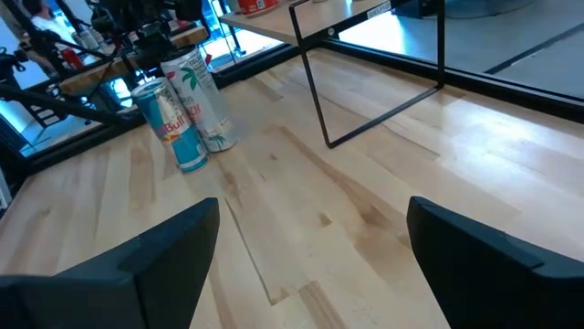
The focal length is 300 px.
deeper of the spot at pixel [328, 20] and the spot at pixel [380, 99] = The spot at pixel [380, 99].
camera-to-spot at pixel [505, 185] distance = 11 inches.
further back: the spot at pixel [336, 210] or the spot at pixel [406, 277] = The spot at pixel [336, 210].
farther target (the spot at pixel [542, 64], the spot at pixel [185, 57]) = The spot at pixel [542, 64].
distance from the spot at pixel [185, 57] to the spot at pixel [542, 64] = 76 inches.
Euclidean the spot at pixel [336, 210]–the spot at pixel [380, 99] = 9 inches.
